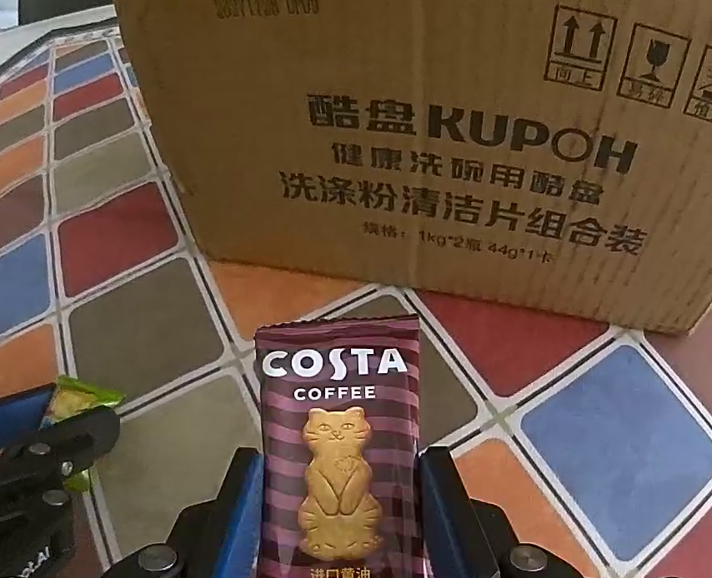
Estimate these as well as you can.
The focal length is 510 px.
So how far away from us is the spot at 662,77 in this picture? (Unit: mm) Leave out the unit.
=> 114
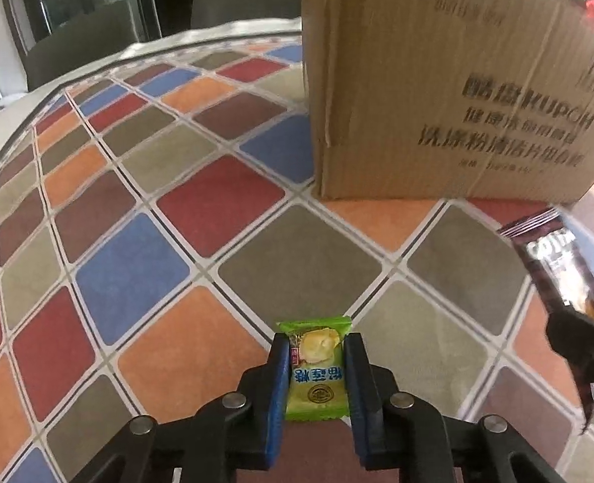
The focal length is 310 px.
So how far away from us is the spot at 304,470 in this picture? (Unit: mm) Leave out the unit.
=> 106
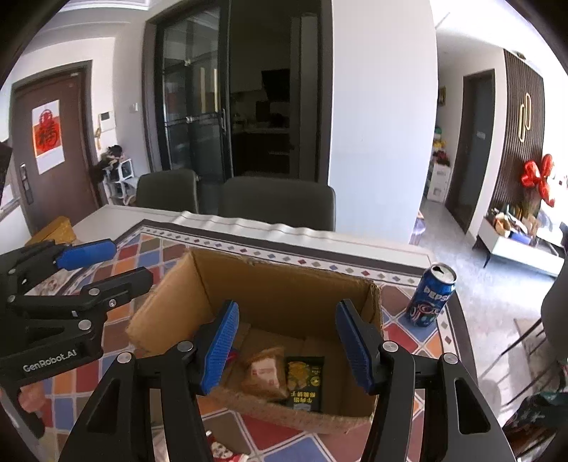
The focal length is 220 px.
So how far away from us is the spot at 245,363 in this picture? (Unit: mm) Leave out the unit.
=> 278
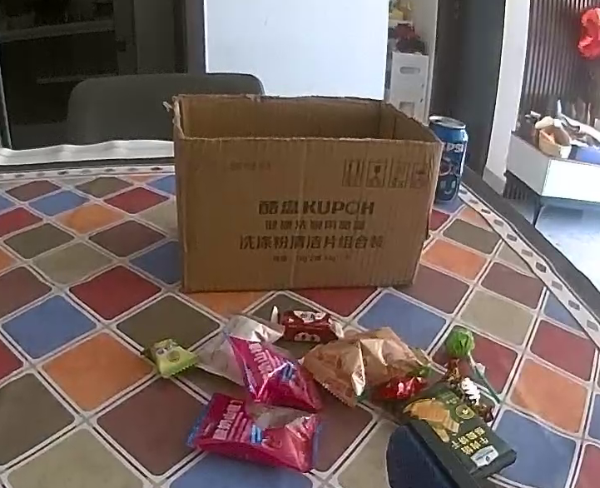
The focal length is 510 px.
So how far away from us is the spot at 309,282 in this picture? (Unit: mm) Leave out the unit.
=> 481
